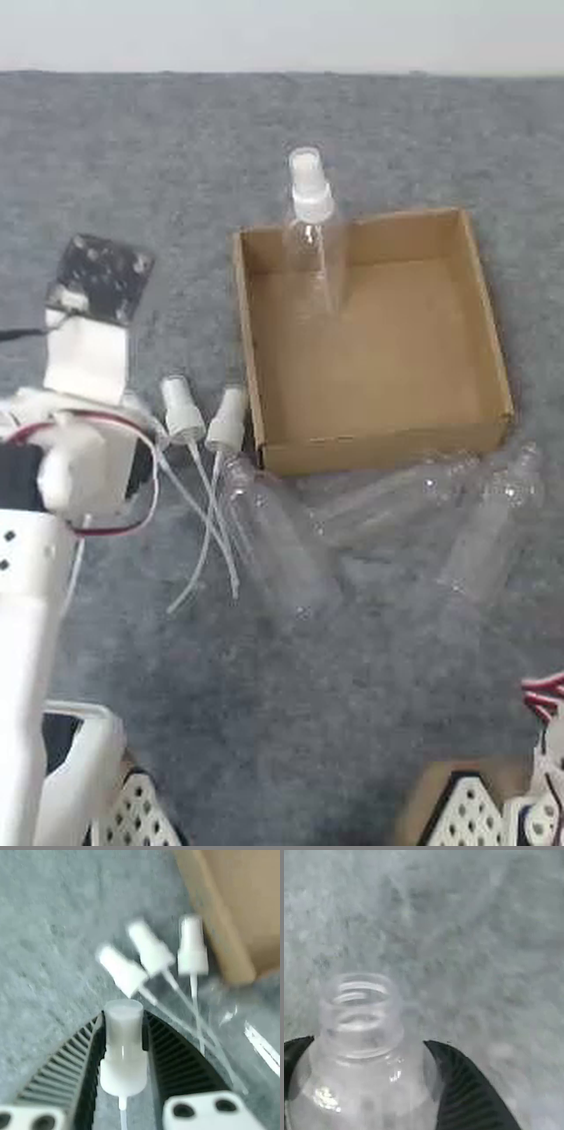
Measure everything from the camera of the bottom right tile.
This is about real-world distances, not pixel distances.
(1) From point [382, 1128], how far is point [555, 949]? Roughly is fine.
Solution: ~82 millimeters
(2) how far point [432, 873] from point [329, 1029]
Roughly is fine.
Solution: ~59 millimeters
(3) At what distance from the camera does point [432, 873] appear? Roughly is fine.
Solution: ~124 millimeters
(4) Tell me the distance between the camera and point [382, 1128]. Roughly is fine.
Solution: ~125 millimeters
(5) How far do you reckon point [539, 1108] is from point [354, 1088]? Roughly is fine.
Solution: ~84 millimeters
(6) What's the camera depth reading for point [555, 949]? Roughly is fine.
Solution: ~138 millimeters
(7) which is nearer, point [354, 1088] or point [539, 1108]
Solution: point [354, 1088]
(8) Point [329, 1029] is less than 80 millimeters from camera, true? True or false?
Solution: false
